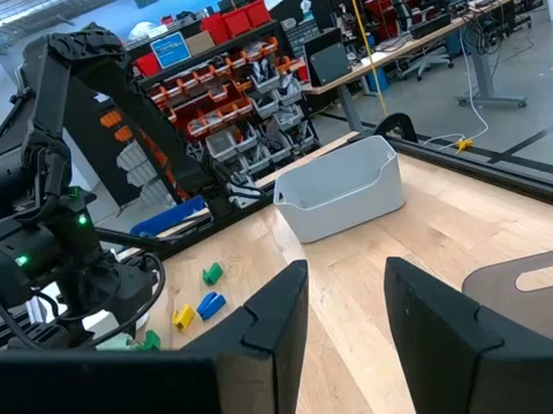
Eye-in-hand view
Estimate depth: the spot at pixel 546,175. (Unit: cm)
roughly 179.4 centimetres
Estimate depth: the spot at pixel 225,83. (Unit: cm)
roughly 235.6 centimetres
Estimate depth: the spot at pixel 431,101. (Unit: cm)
roughly 353.9 centimetres
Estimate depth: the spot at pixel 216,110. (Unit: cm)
roughly 240.3 centimetres
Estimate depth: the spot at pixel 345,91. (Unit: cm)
roughly 257.6 centimetres
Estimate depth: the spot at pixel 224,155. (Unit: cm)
roughly 236.3 centimetres
